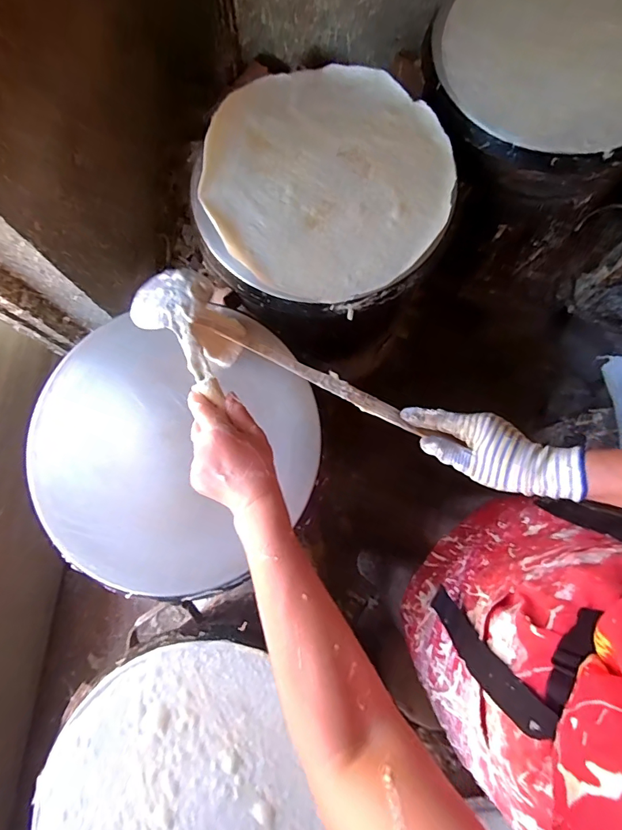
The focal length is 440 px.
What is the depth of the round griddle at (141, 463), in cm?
57.0
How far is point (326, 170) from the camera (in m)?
0.608
